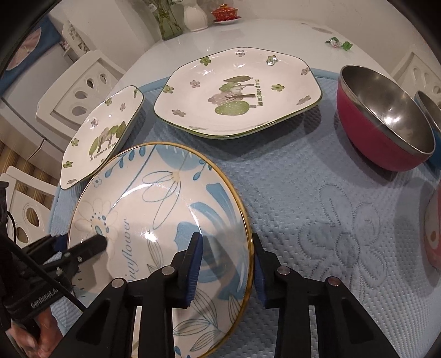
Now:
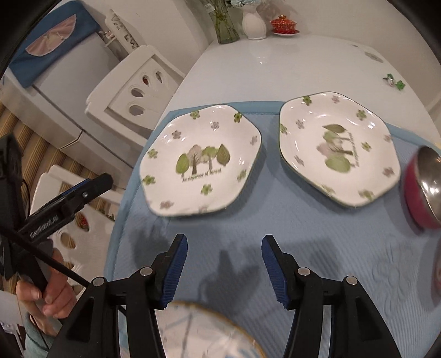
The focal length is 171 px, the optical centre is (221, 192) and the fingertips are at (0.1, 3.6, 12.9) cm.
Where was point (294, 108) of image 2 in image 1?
[189, 71]
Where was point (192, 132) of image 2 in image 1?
[106, 117]
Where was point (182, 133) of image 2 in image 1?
[99, 121]
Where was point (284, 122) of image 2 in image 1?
[172, 84]
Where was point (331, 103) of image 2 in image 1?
[236, 58]
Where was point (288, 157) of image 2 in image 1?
[161, 111]
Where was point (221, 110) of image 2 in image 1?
[126, 91]
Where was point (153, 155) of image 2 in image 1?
[74, 144]
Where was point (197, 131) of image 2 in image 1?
[109, 116]
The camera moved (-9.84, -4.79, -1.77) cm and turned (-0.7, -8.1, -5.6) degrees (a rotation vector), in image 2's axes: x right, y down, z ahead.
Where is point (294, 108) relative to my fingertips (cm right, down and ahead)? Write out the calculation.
Same point in image 1: (189, 71)
Lens distortion: too large to triangulate
Depth by eye: about 20.4 cm
Right of the camera: about 10.2 cm
Down from the camera: about -11.9 cm
From the fingertips = (right, down, depth) - fingertips = (10.2, -11.9, 20.4) - (0.1, 3.6, 12.9) = (10.1, -15.5, 7.5) cm
Between the fingers? no
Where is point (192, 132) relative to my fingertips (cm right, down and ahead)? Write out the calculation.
Same point in image 1: (106, 117)
Lens distortion: too large to triangulate
Depth by eye: about 24.7 cm
Right of the camera: about -4.5 cm
Down from the camera: about -9.3 cm
From the fingertips = (right, down, depth) - fingertips = (-4.5, -9.3, 24.7) - (0.1, 3.6, 12.9) = (-4.6, -12.9, 11.8) cm
Between the fingers? no
